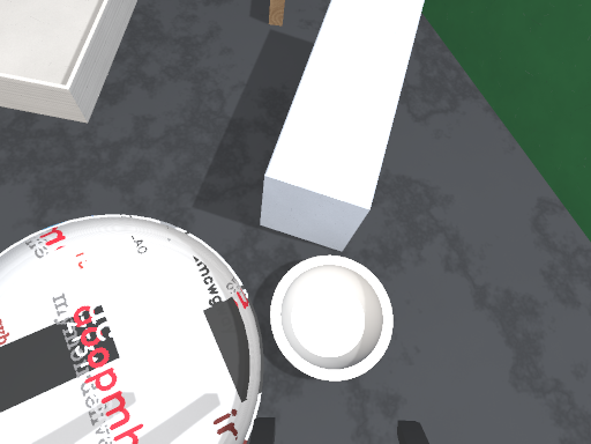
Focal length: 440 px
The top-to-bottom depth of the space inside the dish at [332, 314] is 1.0 cm.
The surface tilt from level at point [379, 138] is 0 deg.
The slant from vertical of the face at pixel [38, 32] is 90 deg.
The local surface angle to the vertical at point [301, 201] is 0 deg.
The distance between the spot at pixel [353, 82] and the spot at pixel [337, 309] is 10.6 cm.
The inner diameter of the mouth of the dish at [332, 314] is 4.7 cm.
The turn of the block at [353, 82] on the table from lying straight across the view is 73 deg.
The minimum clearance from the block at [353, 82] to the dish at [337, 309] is 0.7 cm.
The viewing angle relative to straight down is 23 deg.
